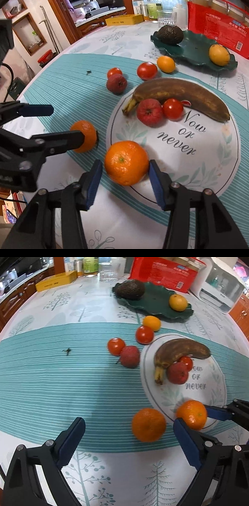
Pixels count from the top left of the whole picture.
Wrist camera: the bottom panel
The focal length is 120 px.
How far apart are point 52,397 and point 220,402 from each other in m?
0.29

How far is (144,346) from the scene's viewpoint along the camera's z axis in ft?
0.65

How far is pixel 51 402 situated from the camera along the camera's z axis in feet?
0.47

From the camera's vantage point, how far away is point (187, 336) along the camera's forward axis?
0.23 m

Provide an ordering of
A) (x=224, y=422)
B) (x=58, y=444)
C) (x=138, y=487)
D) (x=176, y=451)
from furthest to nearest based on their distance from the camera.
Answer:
1. (x=224, y=422)
2. (x=176, y=451)
3. (x=138, y=487)
4. (x=58, y=444)

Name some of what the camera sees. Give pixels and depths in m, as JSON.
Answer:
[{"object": "dark green plate", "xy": [157, 305], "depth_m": 0.263}, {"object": "yellow-orange fruit", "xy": [177, 302], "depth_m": 0.237}, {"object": "avocado", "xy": [130, 289], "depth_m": 0.227}, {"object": "small orange fruit", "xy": [151, 323], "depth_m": 0.199}, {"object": "red fruit", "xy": [130, 356], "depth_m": 0.157}]

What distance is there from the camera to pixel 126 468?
120 millimetres

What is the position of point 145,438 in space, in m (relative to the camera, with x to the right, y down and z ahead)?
(0.022, 0.060, 0.114)

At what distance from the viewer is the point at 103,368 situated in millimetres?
174

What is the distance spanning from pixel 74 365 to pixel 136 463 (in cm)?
16.7

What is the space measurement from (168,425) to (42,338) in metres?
0.28

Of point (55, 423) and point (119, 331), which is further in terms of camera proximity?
point (119, 331)

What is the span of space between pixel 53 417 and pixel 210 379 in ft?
0.92

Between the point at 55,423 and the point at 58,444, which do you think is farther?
the point at 55,423

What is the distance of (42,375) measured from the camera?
0.518 feet

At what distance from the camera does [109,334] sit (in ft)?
0.67

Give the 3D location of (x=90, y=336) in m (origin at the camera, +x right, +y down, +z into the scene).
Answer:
(-0.062, -0.083, 0.198)

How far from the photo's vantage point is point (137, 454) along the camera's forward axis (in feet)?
0.42
